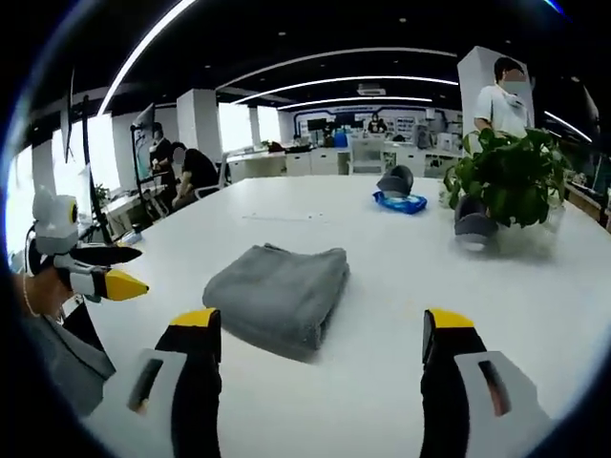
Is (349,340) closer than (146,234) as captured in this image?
Yes

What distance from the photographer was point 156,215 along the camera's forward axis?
1884mm

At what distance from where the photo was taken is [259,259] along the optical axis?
332mm

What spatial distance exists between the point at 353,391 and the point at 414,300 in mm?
166

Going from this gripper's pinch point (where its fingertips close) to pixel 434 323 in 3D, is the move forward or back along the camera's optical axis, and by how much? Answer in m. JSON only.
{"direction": "back", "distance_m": 0.048}

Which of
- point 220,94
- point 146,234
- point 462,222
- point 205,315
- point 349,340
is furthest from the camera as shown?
point 220,94

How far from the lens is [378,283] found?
307mm

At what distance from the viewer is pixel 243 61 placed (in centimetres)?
305.0

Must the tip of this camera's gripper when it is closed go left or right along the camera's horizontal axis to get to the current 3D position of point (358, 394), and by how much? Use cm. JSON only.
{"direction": "right", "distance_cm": 3.2}

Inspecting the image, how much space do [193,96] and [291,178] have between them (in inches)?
169.34

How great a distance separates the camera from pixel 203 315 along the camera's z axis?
0.282 ft

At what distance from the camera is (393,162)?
8.143 feet

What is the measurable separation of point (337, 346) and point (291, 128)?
679.9cm

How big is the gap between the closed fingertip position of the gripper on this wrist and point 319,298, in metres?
0.120

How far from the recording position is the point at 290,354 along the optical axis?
0.204 m

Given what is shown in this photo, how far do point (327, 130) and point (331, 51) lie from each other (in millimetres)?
2598

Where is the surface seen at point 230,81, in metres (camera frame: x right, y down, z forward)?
(-2.073, -3.430, 3.678)

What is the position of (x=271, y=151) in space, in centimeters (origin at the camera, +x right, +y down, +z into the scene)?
(-89.0, -143.7, 378.9)

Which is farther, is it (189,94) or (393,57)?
(189,94)

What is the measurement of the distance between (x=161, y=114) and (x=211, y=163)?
349.6 cm

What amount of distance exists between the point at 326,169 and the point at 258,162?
4.148 feet

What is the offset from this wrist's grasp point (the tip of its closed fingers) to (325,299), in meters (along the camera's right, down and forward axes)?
(0.000, 0.041, 0.116)

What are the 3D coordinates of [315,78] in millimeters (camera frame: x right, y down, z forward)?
(-20, -3951, 4501)

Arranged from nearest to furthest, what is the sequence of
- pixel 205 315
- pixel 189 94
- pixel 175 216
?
pixel 205 315 → pixel 175 216 → pixel 189 94

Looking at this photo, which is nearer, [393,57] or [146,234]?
[146,234]

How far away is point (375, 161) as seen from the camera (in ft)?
8.427

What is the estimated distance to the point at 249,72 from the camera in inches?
136.16
